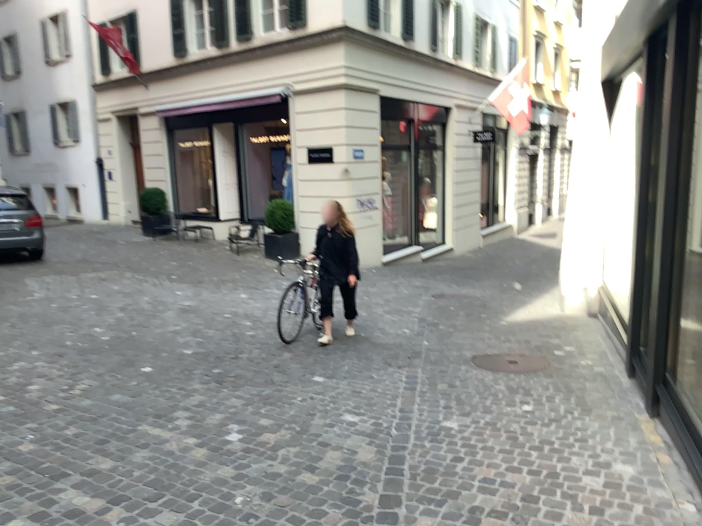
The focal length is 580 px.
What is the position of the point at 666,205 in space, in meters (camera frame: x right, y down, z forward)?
(2.04, -0.37, 3.69)

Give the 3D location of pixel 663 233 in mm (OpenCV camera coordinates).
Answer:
(2049, -196, 3732)

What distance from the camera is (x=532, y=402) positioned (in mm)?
4215

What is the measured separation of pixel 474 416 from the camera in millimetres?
4023

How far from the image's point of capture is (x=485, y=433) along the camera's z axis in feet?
12.2

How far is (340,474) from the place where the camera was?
3189mm

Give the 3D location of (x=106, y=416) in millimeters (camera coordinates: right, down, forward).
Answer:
(-1621, 1044, 3951)

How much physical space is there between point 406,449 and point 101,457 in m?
1.77

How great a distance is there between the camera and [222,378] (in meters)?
4.89

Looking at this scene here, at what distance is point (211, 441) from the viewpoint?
142 inches

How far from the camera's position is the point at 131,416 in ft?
13.0

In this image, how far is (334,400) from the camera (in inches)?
175

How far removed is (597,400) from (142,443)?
3136mm

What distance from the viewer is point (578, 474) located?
308 centimetres

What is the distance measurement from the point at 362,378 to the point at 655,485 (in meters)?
2.50
